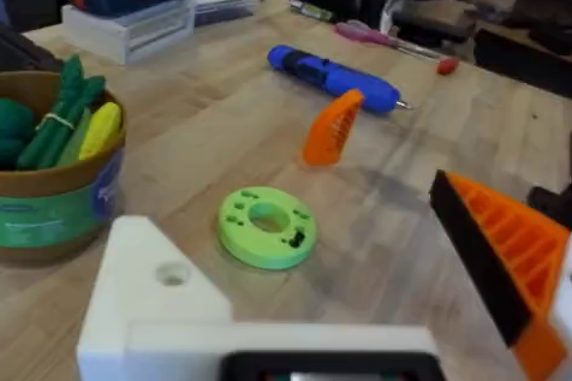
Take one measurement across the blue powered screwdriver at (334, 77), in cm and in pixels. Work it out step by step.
Actual size ~ 22.0 cm
Endpoints: (270, 50), (404, 107)
Size in pixels = sqrt((404 - 270)**2 + (107 - 50)**2) = 146 px
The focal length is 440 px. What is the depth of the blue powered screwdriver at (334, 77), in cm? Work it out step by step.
Distance from the camera = focal length * actual size / size in pixels = 440 * 22.0 / 146 = 66.3 cm
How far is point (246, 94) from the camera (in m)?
0.608
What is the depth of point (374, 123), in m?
0.604
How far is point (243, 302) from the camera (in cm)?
33.7
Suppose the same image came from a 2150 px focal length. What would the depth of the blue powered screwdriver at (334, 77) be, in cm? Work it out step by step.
Distance from the camera = focal length * actual size / size in pixels = 2150 * 22.0 / 146 = 324.0 cm
